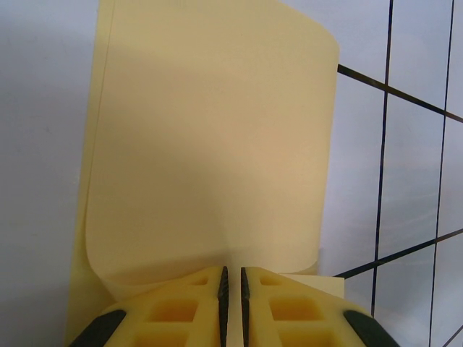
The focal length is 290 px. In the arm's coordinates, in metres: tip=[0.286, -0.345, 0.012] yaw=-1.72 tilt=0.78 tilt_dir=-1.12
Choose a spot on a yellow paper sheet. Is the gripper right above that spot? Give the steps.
Yellow paper sheet: pixel (205, 165)
Spot straight below the gripper: (227, 275)
Error right in the image: about -0.008 m
Error up in the image: about 0.037 m
Image right, in the arm's axes = (cos(yaw), sin(yaw)) = (cos(-1.72), sin(-1.72)) = (-0.149, -0.989)
Image up, in the arm's axes = (-sin(yaw), cos(yaw)) = (0.989, -0.149)
Move = error right * image right + error up * image up = -0.008 * (-0.149, -0.989) + 0.037 * (0.989, -0.149) = (0.038, 0.002) m
Target = tip + move = (0.286, -0.345) + (0.038, 0.002) = (0.324, -0.343) m
Distance to move = sqrt(0.038^2 + 0.002^2) = 0.038 m
Lined up (within 0.02 m)? 0.038 >= 0.02, so no
